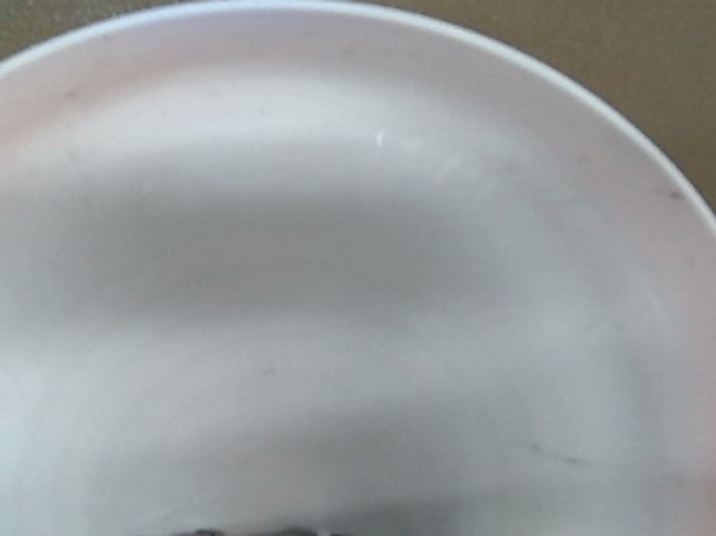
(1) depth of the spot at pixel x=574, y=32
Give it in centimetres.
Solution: 14.8
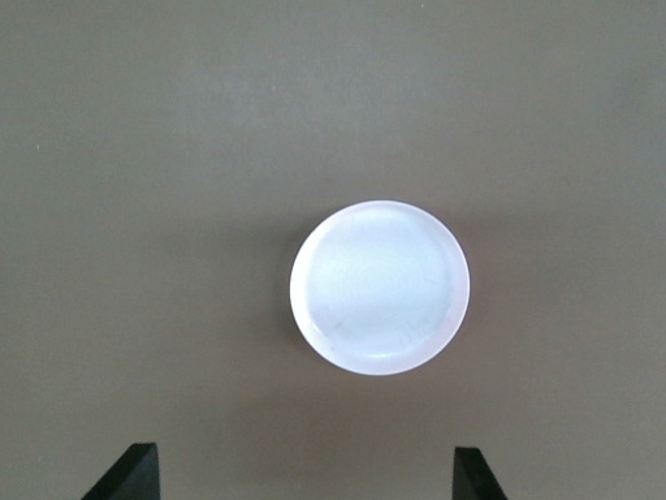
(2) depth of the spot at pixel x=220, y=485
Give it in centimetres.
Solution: 57.6
